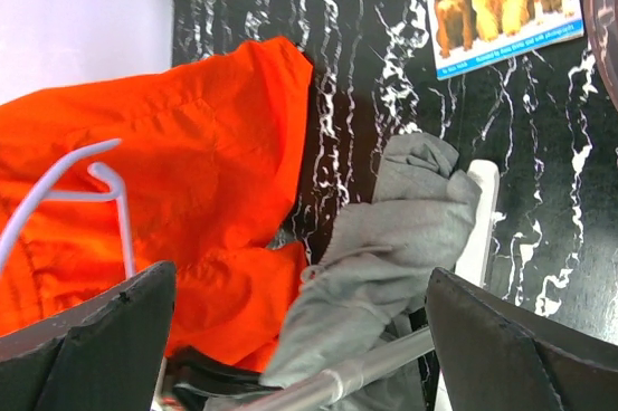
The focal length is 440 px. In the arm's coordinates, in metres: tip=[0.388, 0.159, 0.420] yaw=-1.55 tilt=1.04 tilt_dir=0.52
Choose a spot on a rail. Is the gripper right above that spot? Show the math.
Rail: pixel (309, 392)
Going straight down, the gripper lands at: (544, 230)
Gap right in the image ≈ -0.099 m
Gap up in the image ≈ -0.108 m
Image right, in the arm's axes = (cos(yaw), sin(yaw)) = (cos(-1.55), sin(-1.55)) = (0.021, -1.000)
Image up, in the arm's axes = (-sin(yaw), cos(yaw)) = (1.000, 0.021)
Move = gap right × image right + gap up × image up = -0.099 × (0.021, -1.000) + (-0.108) × (1.000, 0.021) = (-0.110, 0.097) m
Goal = tip + move = (0.388, 0.159) + (-0.110, 0.097) = (0.278, 0.256) m
Distance to move = √((-0.110)² + 0.097²) = 0.147 m
Lined up (within 0.02 m)? 0.147 ≥ 0.02, so no
